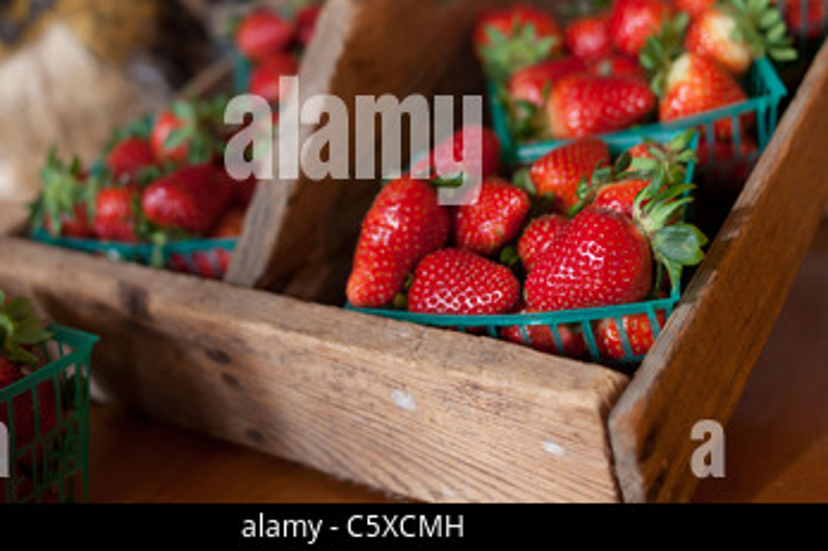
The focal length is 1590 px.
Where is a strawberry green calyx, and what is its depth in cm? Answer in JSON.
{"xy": [669, 225], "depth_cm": 48.4}
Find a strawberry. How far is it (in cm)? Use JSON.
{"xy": [614, 254], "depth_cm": 47.1}
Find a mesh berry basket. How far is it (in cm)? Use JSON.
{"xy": [573, 323], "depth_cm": 48.4}
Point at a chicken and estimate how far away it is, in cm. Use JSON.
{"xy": [34, 15], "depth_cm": 85.4}
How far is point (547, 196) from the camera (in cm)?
53.4
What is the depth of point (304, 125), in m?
0.557
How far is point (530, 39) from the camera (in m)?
0.641
